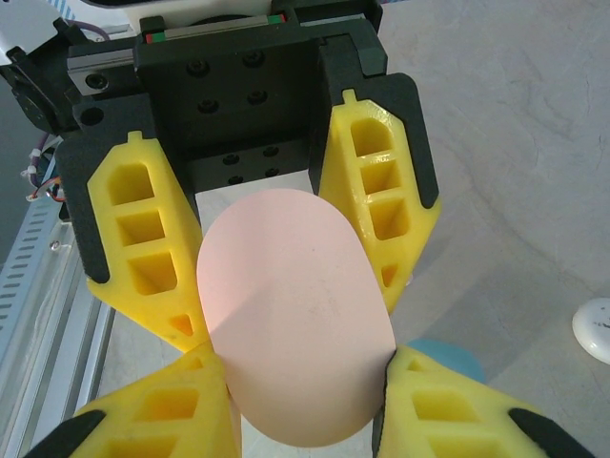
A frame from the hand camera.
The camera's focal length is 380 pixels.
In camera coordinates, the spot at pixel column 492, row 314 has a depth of 30 centimetres.
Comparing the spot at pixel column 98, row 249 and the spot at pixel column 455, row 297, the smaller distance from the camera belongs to the spot at pixel column 98, row 249.
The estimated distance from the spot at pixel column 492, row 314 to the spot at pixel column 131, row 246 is 29 centimetres.
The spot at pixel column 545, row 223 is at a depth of 34 centimetres.
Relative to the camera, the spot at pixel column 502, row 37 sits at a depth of 50 centimetres.
